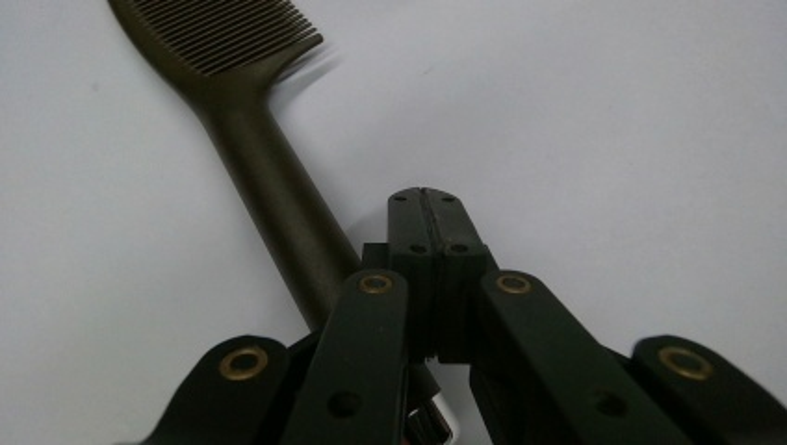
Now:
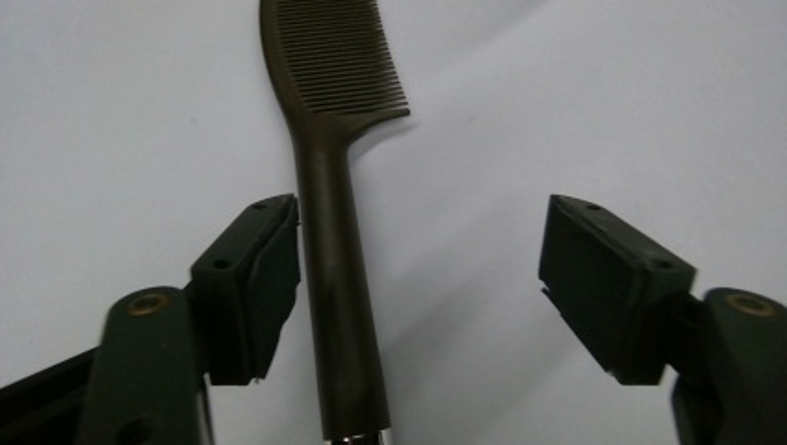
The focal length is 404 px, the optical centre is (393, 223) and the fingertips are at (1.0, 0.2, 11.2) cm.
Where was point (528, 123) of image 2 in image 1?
[496, 72]
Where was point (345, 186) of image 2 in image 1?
[279, 141]
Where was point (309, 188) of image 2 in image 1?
[236, 156]
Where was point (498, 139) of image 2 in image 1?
[460, 92]
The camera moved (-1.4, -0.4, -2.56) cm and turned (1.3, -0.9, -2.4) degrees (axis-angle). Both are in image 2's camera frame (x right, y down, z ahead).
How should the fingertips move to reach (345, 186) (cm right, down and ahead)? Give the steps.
Match in image 1: (279, 141)
Lens distortion: small
Corrected for the turn = (279, 141) rotated by (-1.3, 0.9, 2.4) degrees = (290, 146)
Disparity in x = 290 - 345 = -55 px
Pixels from centre = 290 - 393 = -103 px
Depth = (focal length × move right - pixels from centre × move ahead) / disparity = (404 × (-1.4) - (-103) × (-2.56)) / (-55) = (-565.6 - 263.68) / (-55) = -829.28 / (-55) = 15.1 cm
Right of the camera = (x - centre x) × depth / focal length = (345 - 393) × 15.1 / 404 = -1.8 cm
Down from the camera = (y - centre y) × depth / focal length = (186 - 223) × 15.1 / 404 = -1.4 cm
Offset = (right, down, depth) - fingertips = (-1.8, -1.4, 15.1) - (1.0, 0.2, 11.2) = (-2.8, -1.6, 3.9) cm
Would closing now pinch that exact spot? no
